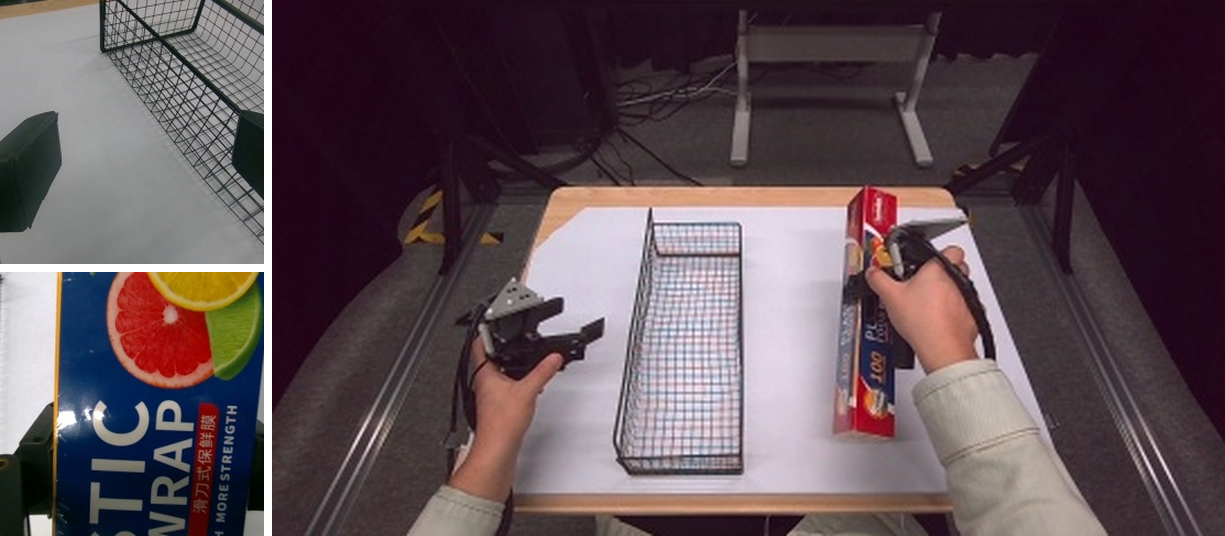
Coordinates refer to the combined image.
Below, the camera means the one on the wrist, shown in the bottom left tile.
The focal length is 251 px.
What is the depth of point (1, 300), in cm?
26.8
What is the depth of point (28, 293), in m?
0.258
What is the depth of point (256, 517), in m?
0.176
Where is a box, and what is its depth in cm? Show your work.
Position in the image: (157, 402)
Opposite edges: (54, 395), (258, 399)
Size in pixels = √((258 - 54)² + (399 - 395)²) = 204 px
Physical size ≈ 4.6 cm
Depth = focal length × physical size / size in pixels = 251 × 4.6 / 204 = 5.7 cm
